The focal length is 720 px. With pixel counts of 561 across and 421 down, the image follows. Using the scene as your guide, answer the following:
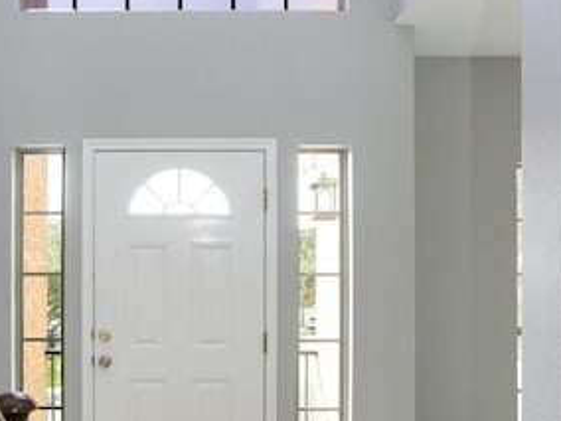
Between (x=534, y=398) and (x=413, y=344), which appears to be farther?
(x=413, y=344)

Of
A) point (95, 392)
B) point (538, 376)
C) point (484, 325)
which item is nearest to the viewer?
point (538, 376)

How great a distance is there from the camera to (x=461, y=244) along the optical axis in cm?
432

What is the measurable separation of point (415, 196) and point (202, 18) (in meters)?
1.56

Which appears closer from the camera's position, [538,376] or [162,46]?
[538,376]

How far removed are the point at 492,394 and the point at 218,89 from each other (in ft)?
7.59

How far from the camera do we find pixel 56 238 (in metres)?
3.73

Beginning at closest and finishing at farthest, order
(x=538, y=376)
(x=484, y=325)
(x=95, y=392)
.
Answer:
(x=538, y=376) → (x=95, y=392) → (x=484, y=325)

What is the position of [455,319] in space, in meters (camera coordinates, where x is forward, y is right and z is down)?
(4.27, 0.99, 0.63)

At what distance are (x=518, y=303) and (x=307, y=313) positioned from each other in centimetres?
126

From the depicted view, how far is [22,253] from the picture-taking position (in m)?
3.69

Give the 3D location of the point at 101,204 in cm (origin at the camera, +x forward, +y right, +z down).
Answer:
(365, -92, -3)

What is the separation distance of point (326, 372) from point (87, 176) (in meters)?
1.64

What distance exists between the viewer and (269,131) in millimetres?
3796

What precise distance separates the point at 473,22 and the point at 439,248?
1.22 m

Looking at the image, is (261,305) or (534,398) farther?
(261,305)

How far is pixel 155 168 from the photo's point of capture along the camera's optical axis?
3712 millimetres

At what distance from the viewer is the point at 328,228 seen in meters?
3.95

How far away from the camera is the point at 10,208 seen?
11.8 ft

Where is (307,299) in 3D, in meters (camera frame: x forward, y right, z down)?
(3.89, 0.14, 0.48)

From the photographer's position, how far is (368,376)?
375 centimetres

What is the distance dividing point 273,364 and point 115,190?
121 cm

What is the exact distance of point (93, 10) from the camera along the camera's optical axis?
148 inches
